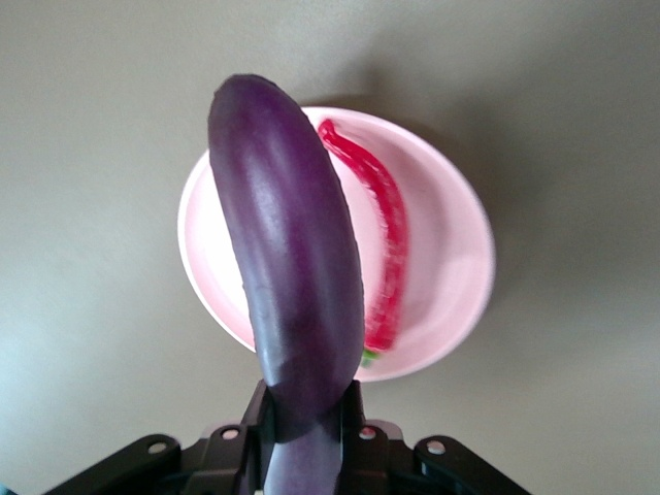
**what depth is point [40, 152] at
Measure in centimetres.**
approximately 27.4 centimetres

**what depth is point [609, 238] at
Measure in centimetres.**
approximately 23.4 centimetres

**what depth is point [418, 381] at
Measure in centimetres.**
approximately 32.0 centimetres

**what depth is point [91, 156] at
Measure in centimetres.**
approximately 26.8 centimetres

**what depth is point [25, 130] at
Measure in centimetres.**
approximately 26.7 centimetres

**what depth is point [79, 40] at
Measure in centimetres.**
approximately 23.1 centimetres

